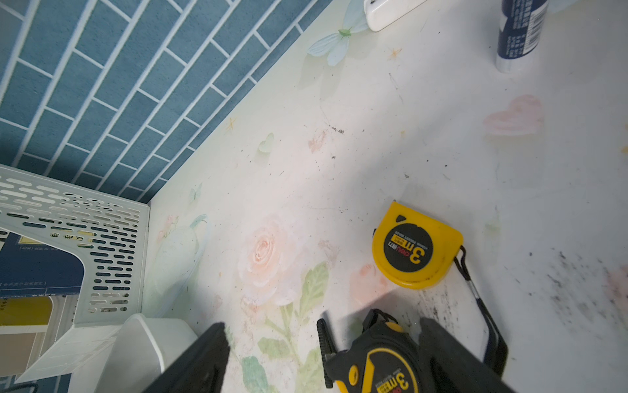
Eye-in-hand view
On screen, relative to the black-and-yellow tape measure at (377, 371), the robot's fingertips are higher.
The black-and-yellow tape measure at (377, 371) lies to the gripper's right.
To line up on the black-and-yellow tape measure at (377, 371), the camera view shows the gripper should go down.
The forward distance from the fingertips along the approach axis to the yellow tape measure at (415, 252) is 69 mm.
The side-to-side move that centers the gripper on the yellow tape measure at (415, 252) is 71 mm to the right.
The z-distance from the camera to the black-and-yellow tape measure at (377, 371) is 148 mm.
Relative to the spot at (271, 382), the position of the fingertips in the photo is higher.
